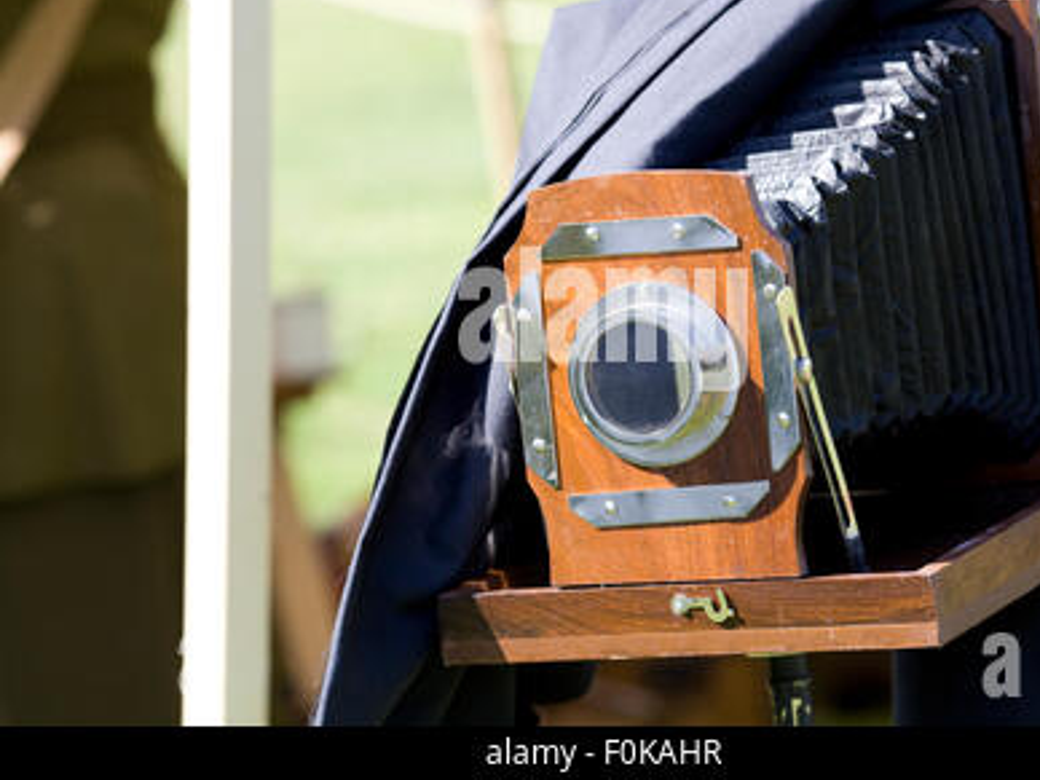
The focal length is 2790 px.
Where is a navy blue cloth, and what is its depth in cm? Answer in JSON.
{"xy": [582, 127], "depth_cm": 153.0}
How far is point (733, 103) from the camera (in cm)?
154.0
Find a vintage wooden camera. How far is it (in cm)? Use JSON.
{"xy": [805, 368], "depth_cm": 142.1}
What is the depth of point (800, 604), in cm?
141.3
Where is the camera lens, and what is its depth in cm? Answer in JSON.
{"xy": [639, 376], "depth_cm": 142.5}
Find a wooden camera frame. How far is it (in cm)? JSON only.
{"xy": [767, 540], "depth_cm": 142.9}
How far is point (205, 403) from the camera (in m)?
1.668
